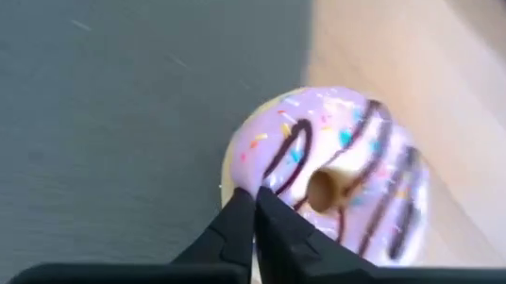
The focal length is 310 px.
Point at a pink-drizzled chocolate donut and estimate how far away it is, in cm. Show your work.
Position in the image: (326, 131)
Endpoints: (257, 115), (426, 210)
Size in pixels = sqrt((426 - 257)^2 + (210 - 115)^2) = 194 px
Real size ≈ 7.5 cm
Depth = focal length * real size / size in pixels = 310 * 7.5 / 194 = 12.0 cm
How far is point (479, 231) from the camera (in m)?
0.147
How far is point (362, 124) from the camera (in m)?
0.117
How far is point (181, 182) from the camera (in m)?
0.132
